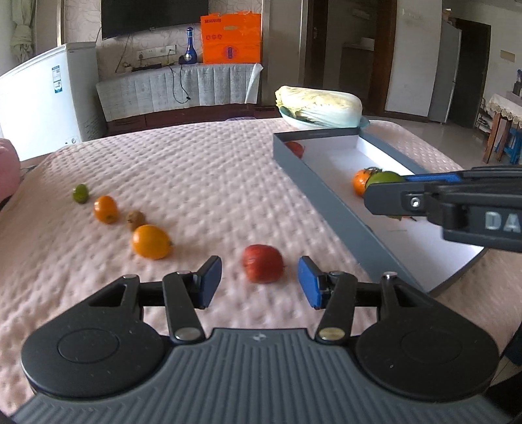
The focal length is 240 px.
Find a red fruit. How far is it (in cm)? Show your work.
Location: (263, 265)
Edges: (242, 263), (283, 263)
Span in pixels = 283 - 242 = 41 px
Physical span ~ 3.3 cm
Distance = focal length * physical span / span in pixels = 240 * 3.3 / 41 = 19.3 cm
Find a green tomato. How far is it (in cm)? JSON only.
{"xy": [80, 193], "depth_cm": 26.9}
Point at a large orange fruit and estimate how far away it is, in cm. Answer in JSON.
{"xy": [151, 242], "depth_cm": 20.2}
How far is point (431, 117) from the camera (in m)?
2.540
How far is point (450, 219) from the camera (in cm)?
7.7
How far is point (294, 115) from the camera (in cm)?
51.5
